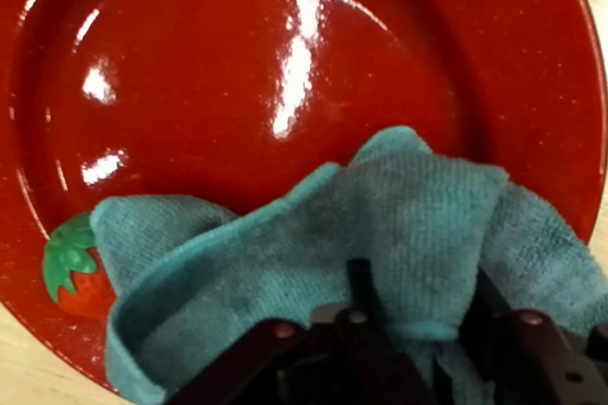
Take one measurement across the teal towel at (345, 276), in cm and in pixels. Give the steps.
Physical span ≈ 15.2 cm
Endpoints: (118, 301), (588, 251)
Span in the image = √((588 - 118)² + (301 - 251)²) = 473 px
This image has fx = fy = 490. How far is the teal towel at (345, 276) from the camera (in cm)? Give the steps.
Distance from the camera = focal length · physical span / span in the image = 490 · 15.2 / 473 = 15.7 cm
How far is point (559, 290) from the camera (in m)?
0.152
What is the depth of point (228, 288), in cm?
16.1
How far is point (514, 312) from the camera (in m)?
0.130
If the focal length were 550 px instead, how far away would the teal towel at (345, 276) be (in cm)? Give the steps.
Distance from the camera = focal length · physical span / span in the image = 550 · 15.2 / 473 = 17.7 cm
